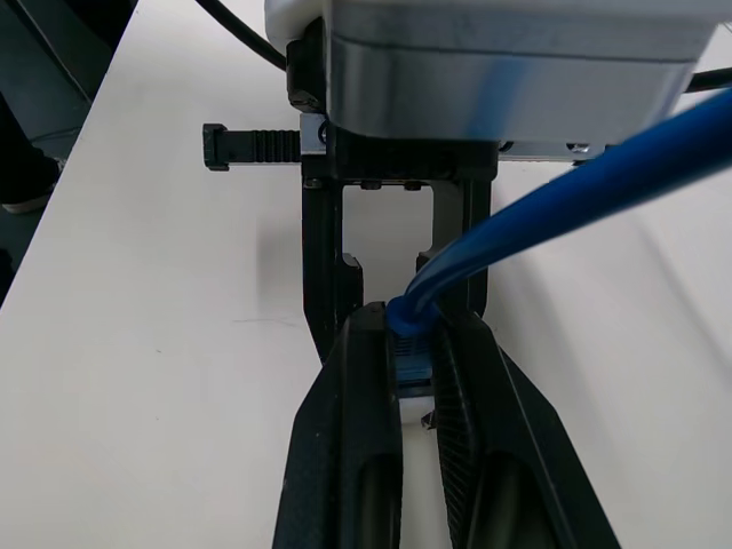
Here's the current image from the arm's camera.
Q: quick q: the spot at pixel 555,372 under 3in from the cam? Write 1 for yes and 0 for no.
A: 0
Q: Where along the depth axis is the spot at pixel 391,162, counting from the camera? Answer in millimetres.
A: 106mm.
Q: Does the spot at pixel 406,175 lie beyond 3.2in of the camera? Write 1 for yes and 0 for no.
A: 1
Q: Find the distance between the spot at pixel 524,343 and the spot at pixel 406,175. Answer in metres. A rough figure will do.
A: 0.08m.
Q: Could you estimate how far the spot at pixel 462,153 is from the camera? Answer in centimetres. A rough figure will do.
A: 11cm.
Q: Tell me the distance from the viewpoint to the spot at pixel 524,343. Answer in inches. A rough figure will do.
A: 6in.
